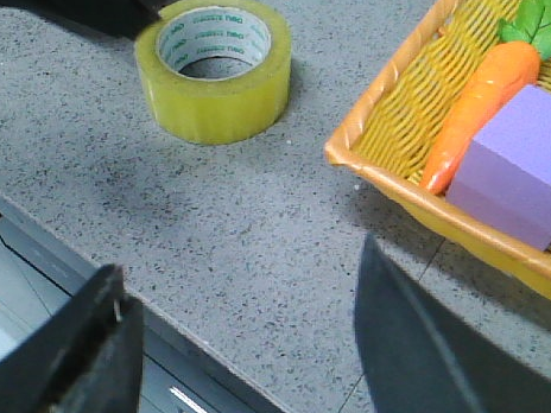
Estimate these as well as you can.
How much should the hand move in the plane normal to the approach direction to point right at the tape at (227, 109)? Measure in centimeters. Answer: left by 0.9 cm, then down by 4.5 cm
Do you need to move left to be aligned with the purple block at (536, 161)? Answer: no
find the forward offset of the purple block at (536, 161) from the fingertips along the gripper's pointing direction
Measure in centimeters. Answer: 18.3 cm
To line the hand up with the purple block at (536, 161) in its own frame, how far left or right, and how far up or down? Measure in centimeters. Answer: right by 15.2 cm, then down by 4.5 cm
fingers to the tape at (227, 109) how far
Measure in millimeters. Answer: 277 mm
